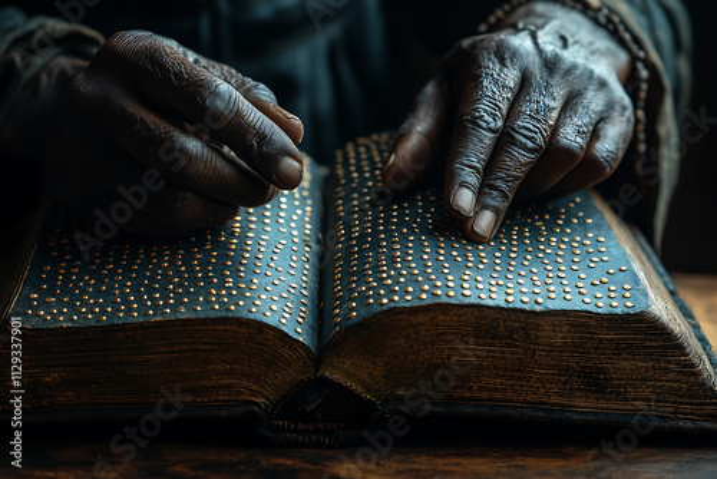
Relative to the camera, the book page seen at (459,264) sits at a depth of 454 mm.
